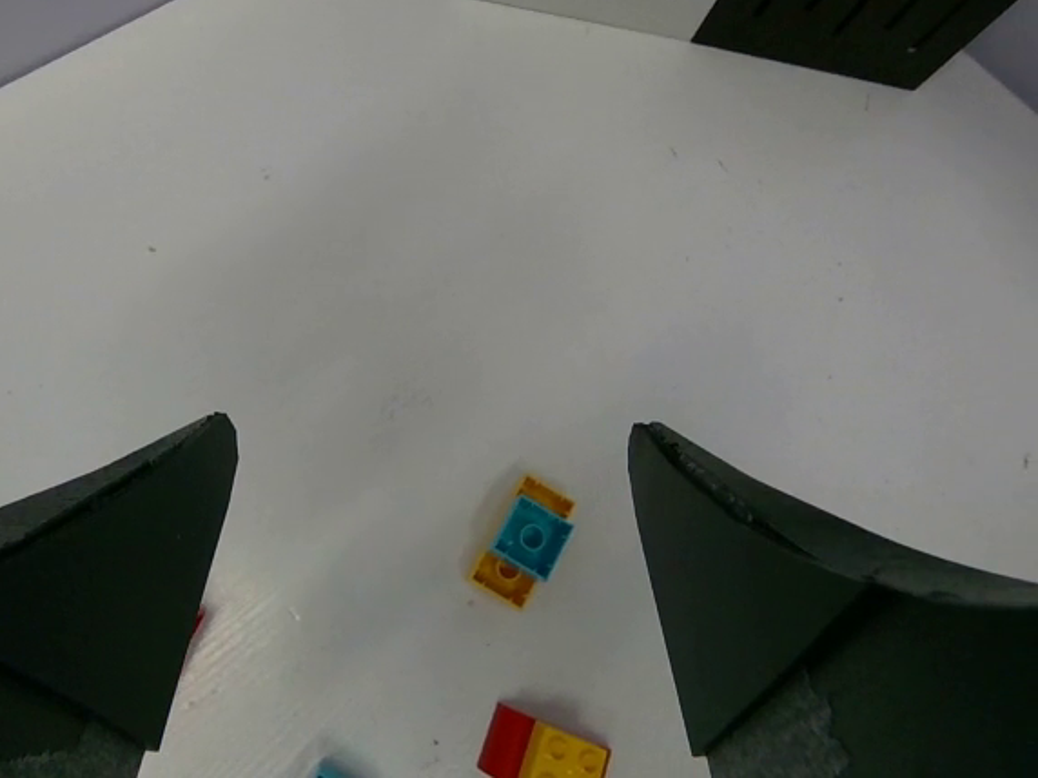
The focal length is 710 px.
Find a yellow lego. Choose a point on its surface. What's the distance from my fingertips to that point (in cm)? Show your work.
Where the fingertips would meet: at (430, 432), depth ≈ 14.9 cm
Yellow lego: at (494, 577), depth ≈ 36.7 cm
Ahead = object depth − fingertip depth = 36.7 − 14.9 = 21.8 cm
Right of the fingertips ≈ 2.5 cm
Down from the fingertips ≈ 10.1 cm
Straight-line distance = √(ahead² + right² + down²) = √(21.8² + 2.5² + 10.1²) = 24.2 cm
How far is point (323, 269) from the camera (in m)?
0.425
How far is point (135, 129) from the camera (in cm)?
43.6
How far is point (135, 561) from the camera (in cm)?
10.5
